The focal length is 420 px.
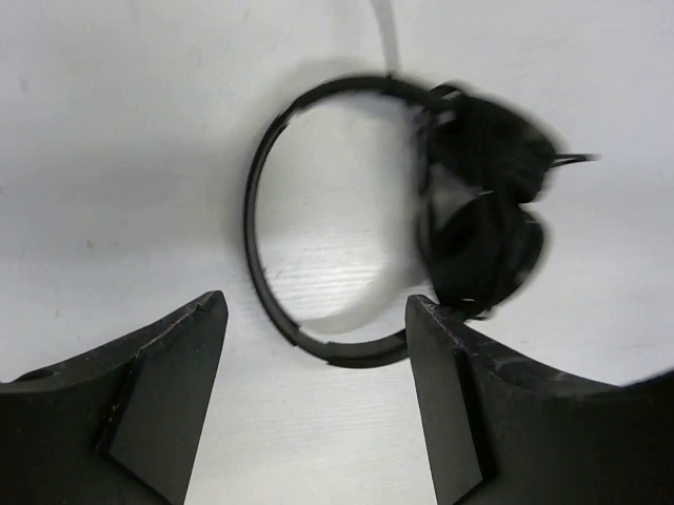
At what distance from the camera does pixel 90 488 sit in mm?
73

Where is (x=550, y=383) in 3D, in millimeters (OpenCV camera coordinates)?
(37, 21, 68)

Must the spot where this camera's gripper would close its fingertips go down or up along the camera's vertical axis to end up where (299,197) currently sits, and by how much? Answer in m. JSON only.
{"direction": "up", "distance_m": 0.053}

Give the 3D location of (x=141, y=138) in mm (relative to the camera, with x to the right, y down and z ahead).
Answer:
(-102, -64, 223)

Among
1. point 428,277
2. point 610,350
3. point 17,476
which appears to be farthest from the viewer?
point 610,350

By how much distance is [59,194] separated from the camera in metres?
0.219

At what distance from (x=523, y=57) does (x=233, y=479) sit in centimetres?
34.7

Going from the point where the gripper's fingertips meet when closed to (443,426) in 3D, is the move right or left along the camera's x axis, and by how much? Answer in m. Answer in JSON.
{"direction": "right", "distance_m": 0.034}

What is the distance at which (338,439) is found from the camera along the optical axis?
298 mm

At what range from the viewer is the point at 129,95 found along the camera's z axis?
8.56 inches

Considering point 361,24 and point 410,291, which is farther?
point 410,291

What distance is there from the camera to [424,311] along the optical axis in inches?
4.81

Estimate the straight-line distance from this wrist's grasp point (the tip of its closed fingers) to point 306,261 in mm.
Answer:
115

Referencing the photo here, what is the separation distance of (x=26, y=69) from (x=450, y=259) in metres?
0.247

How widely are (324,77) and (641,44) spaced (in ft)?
0.786

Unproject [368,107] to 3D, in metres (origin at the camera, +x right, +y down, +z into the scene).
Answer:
(0.024, -0.091, 0.253)

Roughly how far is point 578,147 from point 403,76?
0.148m

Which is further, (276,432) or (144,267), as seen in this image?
(276,432)

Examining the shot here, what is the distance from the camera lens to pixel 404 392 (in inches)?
12.01

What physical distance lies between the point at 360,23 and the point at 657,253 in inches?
12.14

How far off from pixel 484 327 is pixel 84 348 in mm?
270

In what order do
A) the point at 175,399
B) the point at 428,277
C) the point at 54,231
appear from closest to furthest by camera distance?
the point at 175,399 → the point at 54,231 → the point at 428,277

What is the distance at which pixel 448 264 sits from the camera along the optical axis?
0.822 ft

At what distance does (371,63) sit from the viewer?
247 mm

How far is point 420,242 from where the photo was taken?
0.273m

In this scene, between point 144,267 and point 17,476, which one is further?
point 144,267

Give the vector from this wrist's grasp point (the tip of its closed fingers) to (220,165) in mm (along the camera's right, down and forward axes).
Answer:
(-57, -69, 88)
